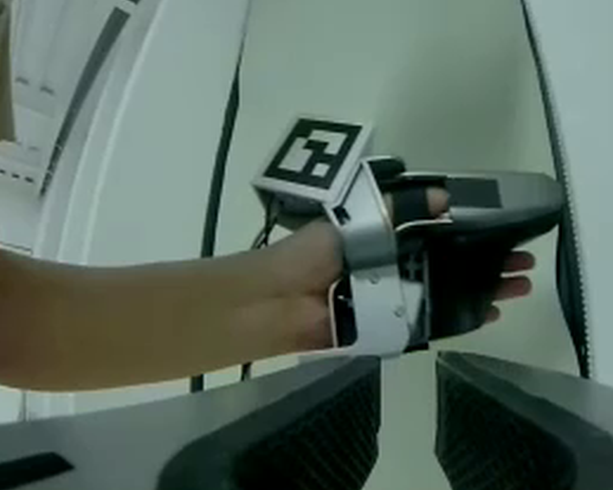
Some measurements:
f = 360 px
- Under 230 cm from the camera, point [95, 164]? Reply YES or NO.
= YES
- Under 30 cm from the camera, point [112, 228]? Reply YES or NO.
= NO
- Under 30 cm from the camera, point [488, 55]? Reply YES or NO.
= NO
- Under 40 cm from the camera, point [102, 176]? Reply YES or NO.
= NO
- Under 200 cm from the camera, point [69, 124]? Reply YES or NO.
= NO
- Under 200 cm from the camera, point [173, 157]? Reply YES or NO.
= YES
